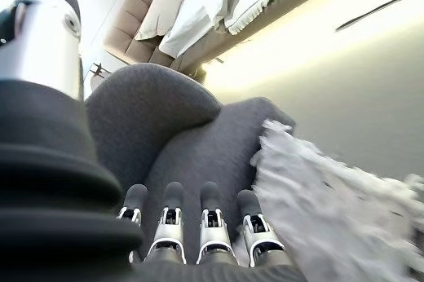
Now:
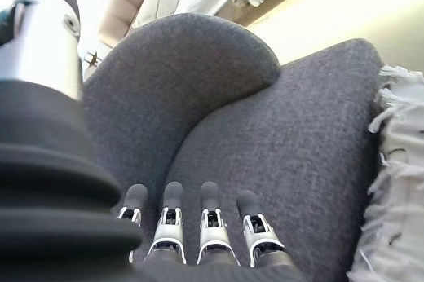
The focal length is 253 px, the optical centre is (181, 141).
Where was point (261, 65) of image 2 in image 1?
[203, 106]
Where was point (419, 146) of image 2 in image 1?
[272, 179]
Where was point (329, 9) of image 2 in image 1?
[292, 42]
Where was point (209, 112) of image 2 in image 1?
[176, 133]
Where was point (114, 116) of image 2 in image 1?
[103, 133]
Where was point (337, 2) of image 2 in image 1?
[299, 37]
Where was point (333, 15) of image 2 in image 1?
[294, 48]
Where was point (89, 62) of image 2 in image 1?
[94, 72]
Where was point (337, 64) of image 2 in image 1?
[245, 115]
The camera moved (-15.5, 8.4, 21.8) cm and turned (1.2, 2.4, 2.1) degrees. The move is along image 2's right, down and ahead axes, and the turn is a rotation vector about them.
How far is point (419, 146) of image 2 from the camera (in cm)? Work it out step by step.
Match in image 1: (272, 179)
Lens distortion: too large to triangulate
Depth ≈ 36.6 cm
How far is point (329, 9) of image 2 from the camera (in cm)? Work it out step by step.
Match in image 1: (292, 42)
Lens distortion: too large to triangulate
Depth ≈ 115.5 cm
